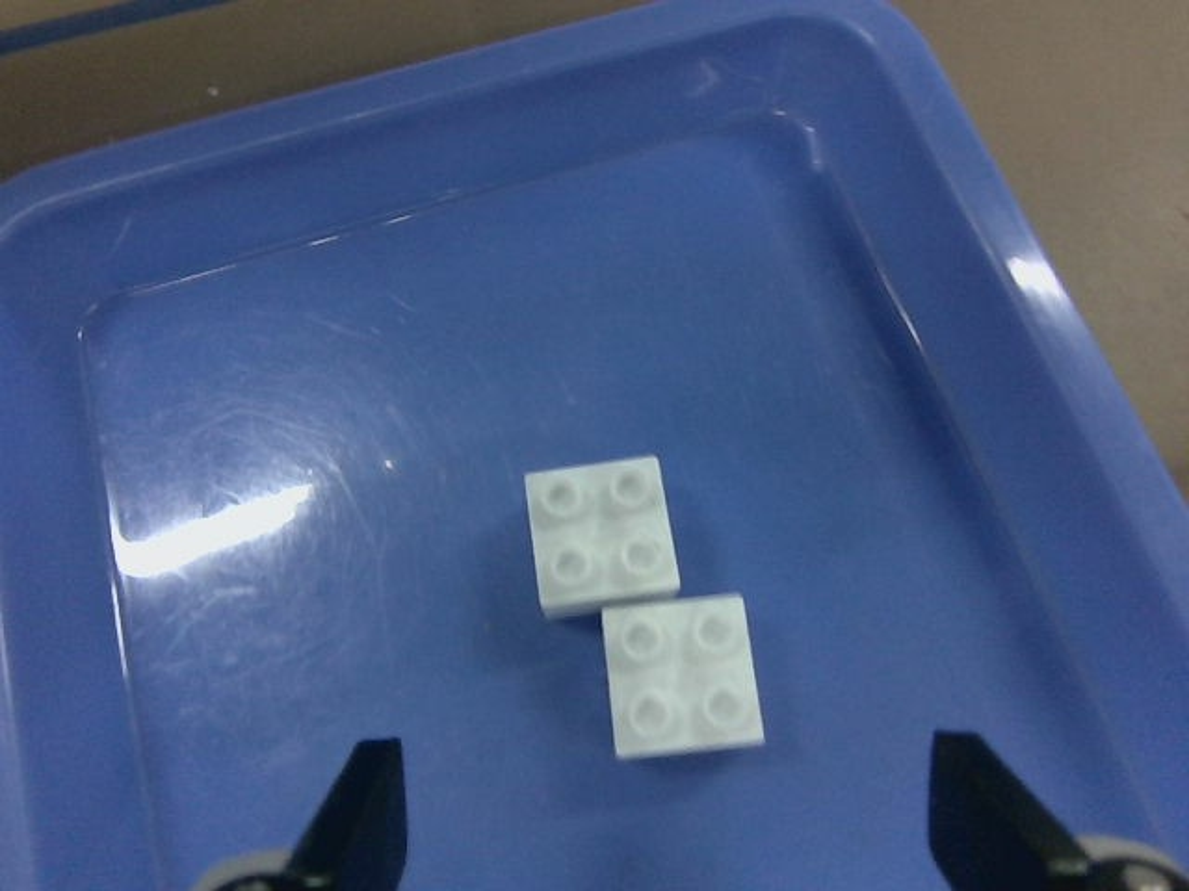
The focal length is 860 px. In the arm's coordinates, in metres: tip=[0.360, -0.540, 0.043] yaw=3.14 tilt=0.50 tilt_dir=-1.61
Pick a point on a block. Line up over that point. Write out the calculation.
Block: pixel (679, 654)
Where the gripper would land: (653, 762)
Error right in the image ≈ 0.007 m
Error up in the image ≈ 0.022 m
Image right, in the arm's axes = (cos(yaw), sin(yaw)) = (cos(3.14), sin(3.14)) = (-1.000, 0.002)
Image up, in the arm's axes = (-sin(yaw), cos(yaw)) = (-0.002, -1.000)
Move = error right × image right + error up × image up = 0.007 × (-1.000, 0.002) + 0.022 × (-0.002, -1.000) = (-0.007, -0.022) m
Target = tip + move = (0.360, -0.540) + (-0.007, -0.022) = (0.353, -0.562) m
Distance to move = √((-0.007)² + (-0.022)²) = 0.023 m
Lined up already (within 0.02 m)? 0.023 ≥ 0.02, so no
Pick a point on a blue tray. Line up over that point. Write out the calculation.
Blue tray: pixel (712, 236)
Where the gripper would land: (653, 762)
Error right in the image ≈ 0.025 m
Error up in the image ≈ 0.142 m
Image right, in the arm's axes = (cos(yaw), sin(yaw)) = (cos(3.14), sin(3.14)) = (-1.000, 0.002)
Image up, in the arm's axes = (-sin(yaw), cos(yaw)) = (-0.002, -1.000)
Move = error right × image right + error up × image up = 0.025 × (-1.000, 0.002) + 0.142 × (-0.002, -1.000) = (-0.025, -0.142) m
Target = tip + move = (0.360, -0.540) + (-0.025, -0.142) = (0.335, -0.682) m
Distance to move = √((-0.025)² + (-0.142)²) = 0.144 m
Lined up already (within 0.02 m)? 0.144 ≥ 0.02, so no
